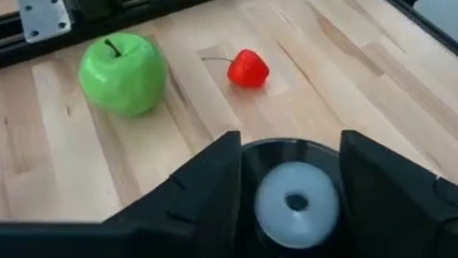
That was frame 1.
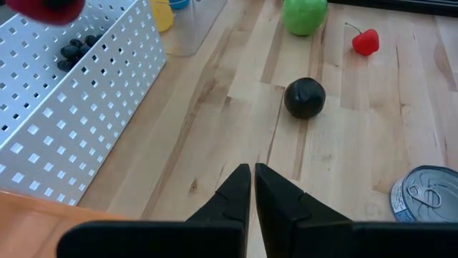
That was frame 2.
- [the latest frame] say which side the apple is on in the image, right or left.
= right
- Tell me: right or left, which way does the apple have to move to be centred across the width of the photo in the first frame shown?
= right
